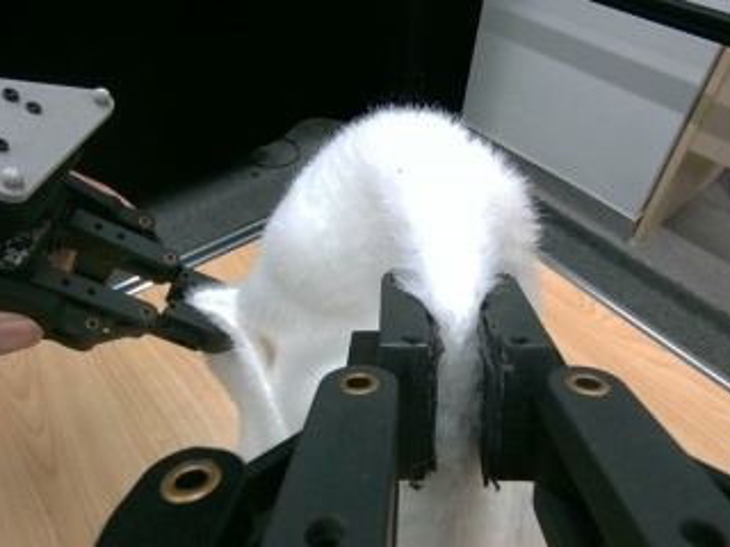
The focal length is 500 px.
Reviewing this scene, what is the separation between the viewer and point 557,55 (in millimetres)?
1363

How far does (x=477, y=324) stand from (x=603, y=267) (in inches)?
56.01

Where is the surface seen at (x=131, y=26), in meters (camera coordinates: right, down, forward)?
(-0.527, -0.562, 1.161)

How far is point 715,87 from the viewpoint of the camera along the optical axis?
1.086 metres

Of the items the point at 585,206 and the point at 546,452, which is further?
the point at 585,206

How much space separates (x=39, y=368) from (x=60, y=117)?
344 millimetres

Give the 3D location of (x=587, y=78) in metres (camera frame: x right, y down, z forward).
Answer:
(0.616, -0.540, 1.321)

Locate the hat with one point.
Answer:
(411, 217)

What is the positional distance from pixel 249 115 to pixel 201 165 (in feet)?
0.679

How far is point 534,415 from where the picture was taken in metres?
0.076

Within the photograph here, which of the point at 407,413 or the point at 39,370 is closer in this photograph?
the point at 407,413

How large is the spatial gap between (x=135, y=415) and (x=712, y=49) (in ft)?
4.301

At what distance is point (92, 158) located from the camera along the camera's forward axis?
1.285 metres

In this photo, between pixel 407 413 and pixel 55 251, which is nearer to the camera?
pixel 407 413

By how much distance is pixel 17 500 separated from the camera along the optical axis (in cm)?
36.6

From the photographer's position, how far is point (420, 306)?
0.301ft

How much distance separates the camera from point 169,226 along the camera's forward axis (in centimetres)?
145.7

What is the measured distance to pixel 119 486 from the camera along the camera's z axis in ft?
1.217
